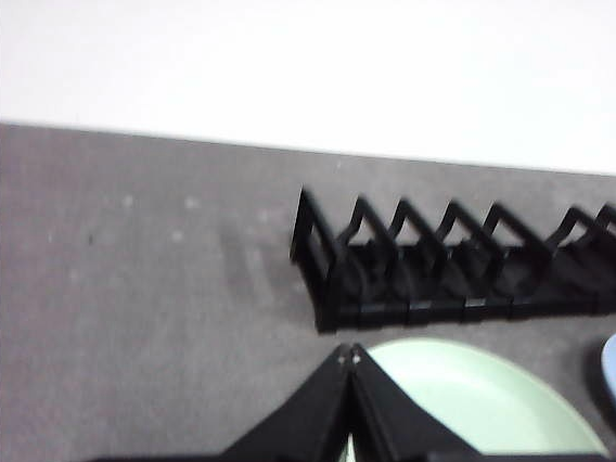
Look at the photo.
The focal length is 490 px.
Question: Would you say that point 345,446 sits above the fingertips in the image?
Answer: No.

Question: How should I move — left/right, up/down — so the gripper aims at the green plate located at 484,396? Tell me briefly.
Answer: Shift it 107 millimeters to the right and 164 millimeters down.

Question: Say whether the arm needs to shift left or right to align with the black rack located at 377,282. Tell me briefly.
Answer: From what I can see, right.

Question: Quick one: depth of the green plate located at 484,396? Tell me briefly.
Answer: About 389 millimeters.

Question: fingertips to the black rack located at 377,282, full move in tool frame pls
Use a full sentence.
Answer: Move 26 millimeters to the right, 99 millimeters down and 287 millimeters forward.

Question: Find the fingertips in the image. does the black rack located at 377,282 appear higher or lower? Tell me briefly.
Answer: In the image, the black rack located at 377,282 appears higher than the fingertips.

